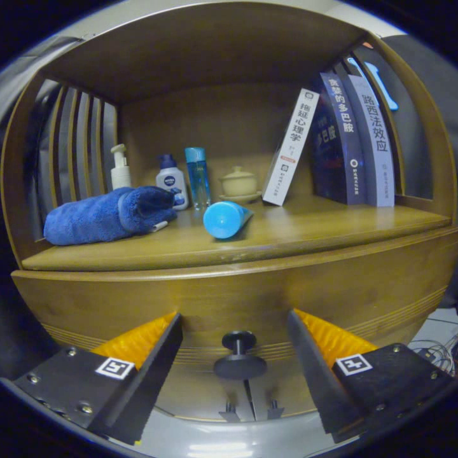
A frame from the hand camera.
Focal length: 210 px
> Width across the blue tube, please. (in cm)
3.6
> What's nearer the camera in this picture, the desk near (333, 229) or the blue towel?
desk
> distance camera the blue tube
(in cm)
16.9
